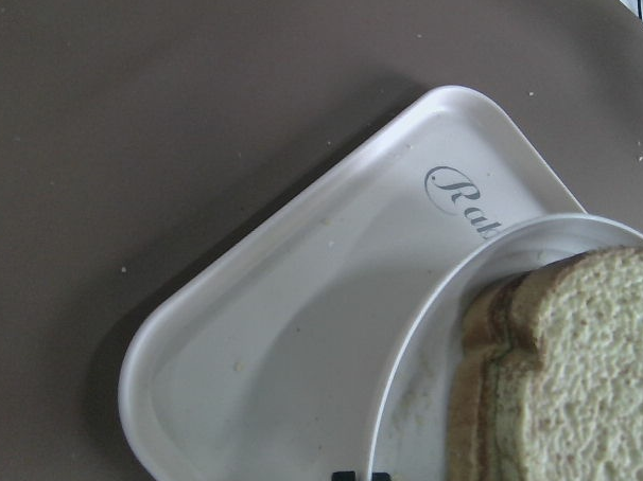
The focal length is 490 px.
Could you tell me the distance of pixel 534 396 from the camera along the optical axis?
0.149m

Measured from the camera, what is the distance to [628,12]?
0.345 meters

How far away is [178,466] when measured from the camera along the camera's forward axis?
158 millimetres

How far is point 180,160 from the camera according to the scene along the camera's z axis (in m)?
0.191

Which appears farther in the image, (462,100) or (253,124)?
(462,100)

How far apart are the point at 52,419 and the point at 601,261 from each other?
186 mm

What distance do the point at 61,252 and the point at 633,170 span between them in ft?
1.022

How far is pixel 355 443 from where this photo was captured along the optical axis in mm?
186

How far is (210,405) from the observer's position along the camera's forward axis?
17.0cm

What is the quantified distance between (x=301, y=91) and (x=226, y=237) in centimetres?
7.8

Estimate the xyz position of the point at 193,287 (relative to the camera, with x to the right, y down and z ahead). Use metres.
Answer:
(-0.044, 0.016, 0.171)

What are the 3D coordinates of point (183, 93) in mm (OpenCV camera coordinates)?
(-56, -59, 199)

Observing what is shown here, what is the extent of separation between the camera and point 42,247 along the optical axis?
0.165 m

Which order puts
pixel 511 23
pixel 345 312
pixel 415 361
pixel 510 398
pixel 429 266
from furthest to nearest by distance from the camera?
pixel 511 23 → pixel 429 266 → pixel 345 312 → pixel 415 361 → pixel 510 398

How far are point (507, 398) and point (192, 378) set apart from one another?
0.339 feet

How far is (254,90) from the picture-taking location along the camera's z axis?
212 mm

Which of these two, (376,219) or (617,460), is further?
(376,219)

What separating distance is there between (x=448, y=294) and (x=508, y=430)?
5.4 cm

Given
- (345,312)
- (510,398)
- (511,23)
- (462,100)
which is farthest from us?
(511,23)

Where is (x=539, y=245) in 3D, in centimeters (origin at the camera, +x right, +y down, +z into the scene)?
(9.0, 0.2, 20.2)

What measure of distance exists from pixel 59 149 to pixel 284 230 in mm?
85

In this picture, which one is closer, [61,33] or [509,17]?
[61,33]

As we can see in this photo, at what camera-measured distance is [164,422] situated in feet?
0.530
